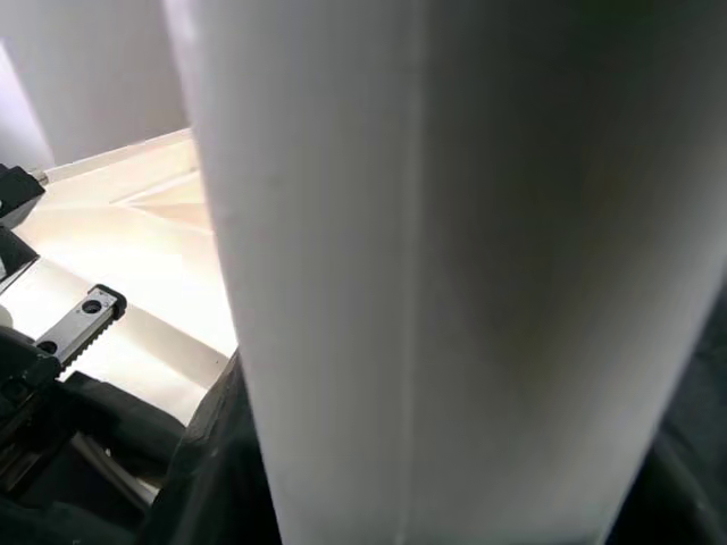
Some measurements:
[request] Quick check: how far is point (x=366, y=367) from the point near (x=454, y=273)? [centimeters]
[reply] 1.5 centimeters.
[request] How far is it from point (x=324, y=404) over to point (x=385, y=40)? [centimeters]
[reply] 3.9 centimeters.
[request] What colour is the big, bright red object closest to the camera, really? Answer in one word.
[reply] Grey
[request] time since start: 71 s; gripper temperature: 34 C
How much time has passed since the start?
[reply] 71 seconds have passed since the start.
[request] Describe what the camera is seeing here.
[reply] A large, smooth, pale grey surface with a faint vertical line fills the middle and right of the view, very close to the camera. On the left are dark mechanical parts, including a metal bar with a toothed edge, in front of a brightly lit cream-coloured surface. Dark material shows along the bottom corners.
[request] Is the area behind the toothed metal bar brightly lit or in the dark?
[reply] Brightly lit
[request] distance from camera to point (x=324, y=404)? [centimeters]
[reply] 5.4 centimeters.
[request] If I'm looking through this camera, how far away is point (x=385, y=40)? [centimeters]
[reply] 3.6 centimeters.
